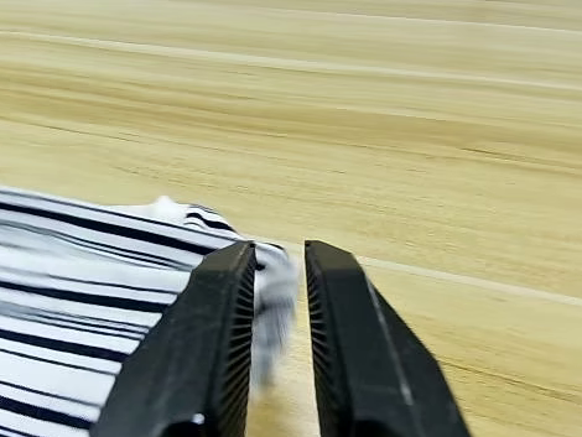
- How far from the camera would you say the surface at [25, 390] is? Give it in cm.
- Around 13.2 cm
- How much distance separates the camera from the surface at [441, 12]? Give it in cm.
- Around 40.8 cm
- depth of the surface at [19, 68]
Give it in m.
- Around 0.335 m
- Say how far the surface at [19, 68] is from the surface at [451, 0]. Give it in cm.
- Around 44.7 cm
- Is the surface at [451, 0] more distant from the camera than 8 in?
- Yep
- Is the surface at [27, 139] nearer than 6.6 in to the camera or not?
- Nope
